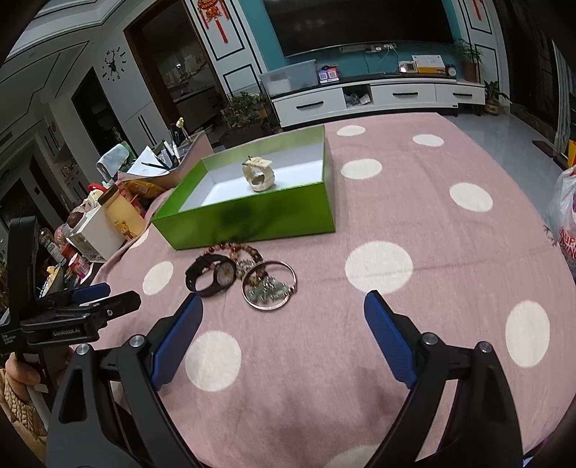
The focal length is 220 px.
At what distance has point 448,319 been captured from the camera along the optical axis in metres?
0.149

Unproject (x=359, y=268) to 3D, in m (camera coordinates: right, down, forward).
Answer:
(0.079, 0.036, 0.225)

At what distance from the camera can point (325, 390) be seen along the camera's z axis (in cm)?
14.8

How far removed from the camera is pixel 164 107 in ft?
6.956

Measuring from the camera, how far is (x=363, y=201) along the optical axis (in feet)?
0.969

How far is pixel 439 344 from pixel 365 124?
571mm

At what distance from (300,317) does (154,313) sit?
0.215 m

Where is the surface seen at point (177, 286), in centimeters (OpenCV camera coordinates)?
(-15.8, 7.7, 29.3)

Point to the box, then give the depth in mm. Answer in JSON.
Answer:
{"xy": [252, 219], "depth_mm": 276}

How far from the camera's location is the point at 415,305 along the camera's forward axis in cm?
17.2

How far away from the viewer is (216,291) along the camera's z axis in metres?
0.255

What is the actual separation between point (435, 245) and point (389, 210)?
0.082 m

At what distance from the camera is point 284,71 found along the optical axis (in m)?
1.469

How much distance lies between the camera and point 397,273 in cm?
20.2

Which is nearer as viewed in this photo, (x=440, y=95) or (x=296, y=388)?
(x=296, y=388)

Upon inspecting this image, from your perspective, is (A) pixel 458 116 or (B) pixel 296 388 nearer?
(B) pixel 296 388

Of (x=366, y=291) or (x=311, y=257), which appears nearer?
(x=366, y=291)

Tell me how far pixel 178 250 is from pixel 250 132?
1.650 meters
